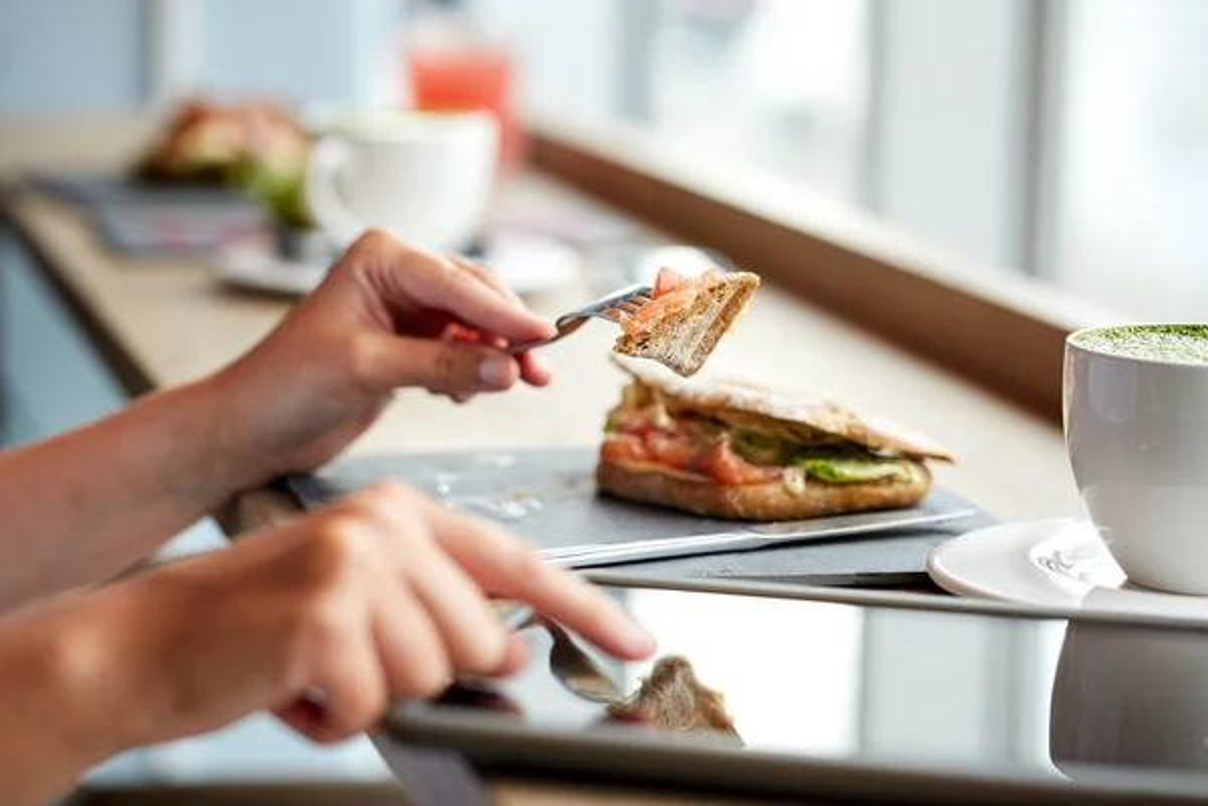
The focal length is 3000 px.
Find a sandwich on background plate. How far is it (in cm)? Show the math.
Pixel: (753, 452)
Edges: (605, 436), (951, 460)
Span in pixels = sqrt((951 - 605)^2 + (460 - 436)^2) = 347 px
Physical span ≈ 12.3 cm
Depth = focal length * physical span / span in pixels = 3000 * 12.3 / 347 = 106.3 cm
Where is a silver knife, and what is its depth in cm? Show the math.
Pixel: (745, 539)
Edges: (544, 559), (975, 510)
Span in pixels = sqrt((975 - 544)^2 + (559 - 510)^2) = 434 px
Physical span ≈ 14.7 cm
Depth = focal length * physical span / span in pixels = 3000 * 14.7 / 434 = 101.6 cm
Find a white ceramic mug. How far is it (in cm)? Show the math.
Pixel: (405, 176)
Edges: (307, 182), (494, 172)
Span in pixels = sqrt((494 - 307)^2 + (182 - 172)^2) = 187 px
Physical span ≈ 10.2 cm
Depth = focal length * physical span / span in pixels = 3000 * 10.2 / 187 = 163.6 cm
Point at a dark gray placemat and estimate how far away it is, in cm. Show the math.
Pixel: (588, 514)
Edges: (292, 478), (981, 526)
Span in pixels = sqrt((981 - 292)^2 + (526 - 478)^2) = 691 px
Physical span ≈ 25.2 cm
Depth = focal length * physical span / span in pixels = 3000 * 25.2 / 691 = 109.4 cm
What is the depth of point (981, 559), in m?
0.974
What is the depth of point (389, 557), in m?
0.819
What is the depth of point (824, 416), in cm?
105.7
